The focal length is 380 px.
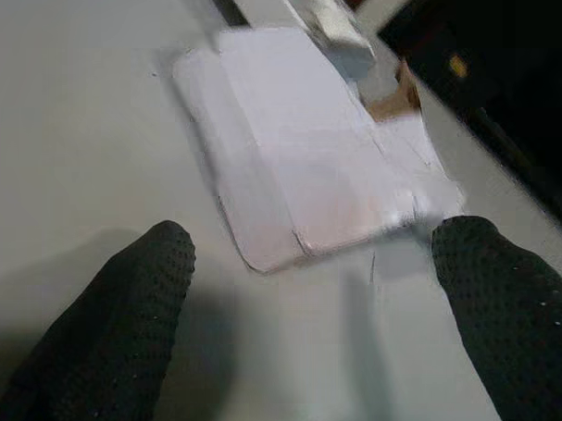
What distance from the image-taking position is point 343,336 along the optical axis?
12.6 cm

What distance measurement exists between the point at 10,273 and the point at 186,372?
4.2cm

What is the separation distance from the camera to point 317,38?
19.2 centimetres

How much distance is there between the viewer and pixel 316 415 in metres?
0.103

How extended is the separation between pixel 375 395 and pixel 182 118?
0.373 ft

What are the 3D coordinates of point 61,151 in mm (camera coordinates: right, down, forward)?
(-57, -16, 99)

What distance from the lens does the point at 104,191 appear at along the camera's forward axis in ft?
0.327

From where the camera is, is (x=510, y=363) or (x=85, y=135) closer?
(x=510, y=363)

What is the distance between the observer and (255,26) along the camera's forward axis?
192mm

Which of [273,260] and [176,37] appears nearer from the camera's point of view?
[273,260]

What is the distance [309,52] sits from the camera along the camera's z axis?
0.159 m

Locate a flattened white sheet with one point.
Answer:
(288,175)

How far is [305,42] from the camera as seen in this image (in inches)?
6.33

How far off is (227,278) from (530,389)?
74 mm

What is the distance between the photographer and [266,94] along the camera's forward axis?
14.1cm

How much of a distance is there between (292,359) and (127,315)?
0.058 m

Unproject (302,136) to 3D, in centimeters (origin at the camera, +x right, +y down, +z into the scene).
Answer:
(0.8, -2.7, 13.8)
